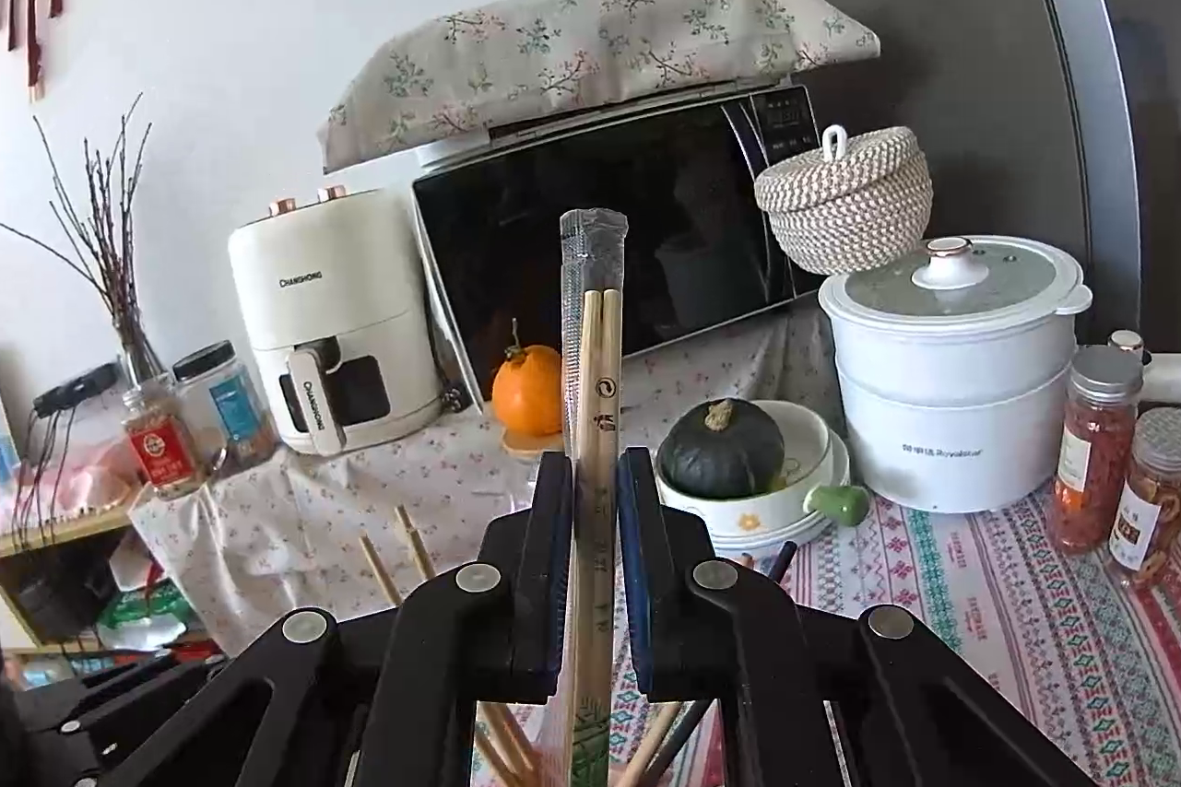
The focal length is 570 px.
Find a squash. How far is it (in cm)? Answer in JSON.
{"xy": [725, 449], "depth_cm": 42.3}
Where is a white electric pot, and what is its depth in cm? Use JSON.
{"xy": [955, 341], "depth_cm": 32.6}
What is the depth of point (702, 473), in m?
0.423
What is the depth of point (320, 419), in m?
0.541
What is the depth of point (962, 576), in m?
0.323
